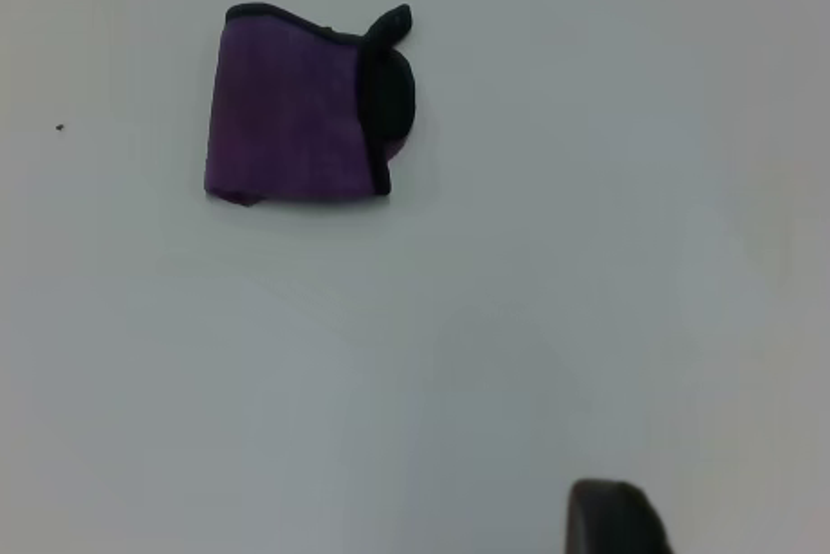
Tell me how wide the rag is.
A grasp on the rag requires a jaw opening of about 4.5 inches.

Work out how far the rag is from the camera's viewpoint.
Seen from the camera, the rag lies at a depth of 22.7 inches.

